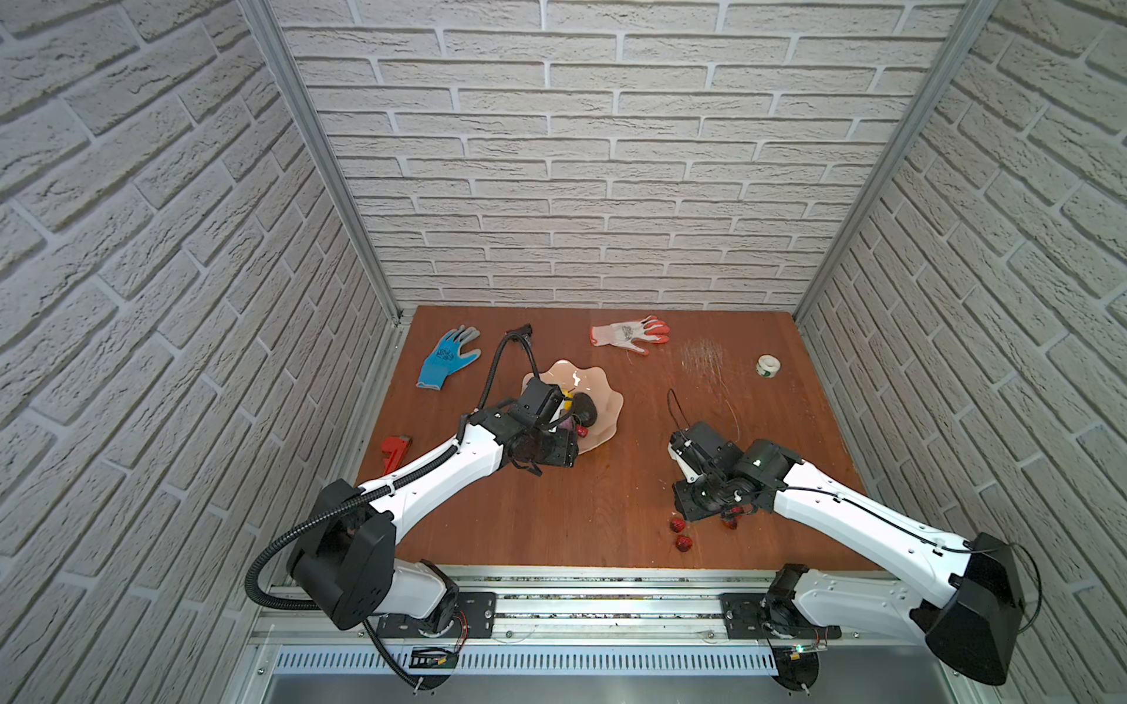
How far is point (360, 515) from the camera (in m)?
0.467
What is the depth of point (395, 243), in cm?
109.8
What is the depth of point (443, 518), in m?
0.865
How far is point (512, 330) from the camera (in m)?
1.171
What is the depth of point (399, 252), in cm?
112.5
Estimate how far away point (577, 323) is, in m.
1.231
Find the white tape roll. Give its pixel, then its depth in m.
(768, 366), 1.101 m
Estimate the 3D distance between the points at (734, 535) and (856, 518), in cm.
41.1
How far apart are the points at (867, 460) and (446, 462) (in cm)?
97.6
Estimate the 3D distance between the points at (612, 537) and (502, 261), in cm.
74.2
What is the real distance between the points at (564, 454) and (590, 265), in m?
0.590
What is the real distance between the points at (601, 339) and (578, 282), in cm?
17.9
